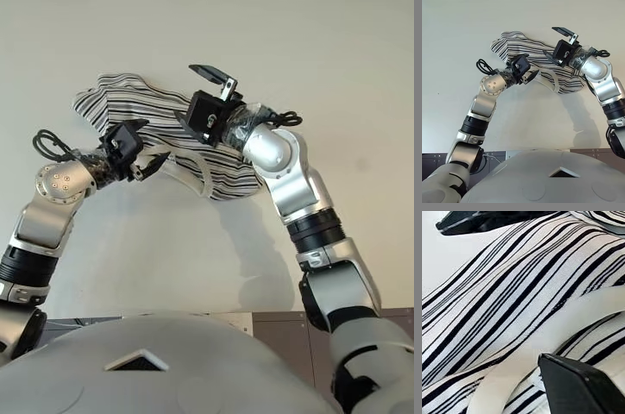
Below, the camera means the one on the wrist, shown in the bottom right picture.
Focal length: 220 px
**Question:** When you look at this picture and think about how far things are from the camera, which would you say is nearer, the point at (451, 215) or the point at (613, 286)?
**Answer:** The point at (451, 215).

**Question:** What's the camera depth reading for the point at (487, 350)?
**Answer:** 0.148 m.

**Question:** So is the point at (490, 397) further from the camera than 0.3 m, would you say? Write 1 for yes and 0 for no.
**Answer:** 0

**Question:** The point at (524, 309) vs the point at (474, 409): is the first one farther from the camera? Write 1 for yes and 0 for no.
**Answer:** 1

**Question:** Compute the norm of the vector from the point at (487, 350) to the point at (600, 215).
**Answer:** 0.165 m.

**Question:** For this image, determine the depth of the point at (600, 215).
**Answer:** 0.235 m.

**Question:** Judging from the image, how far is the point at (524, 309) from the point at (474, 409)?
**Answer:** 0.078 m.

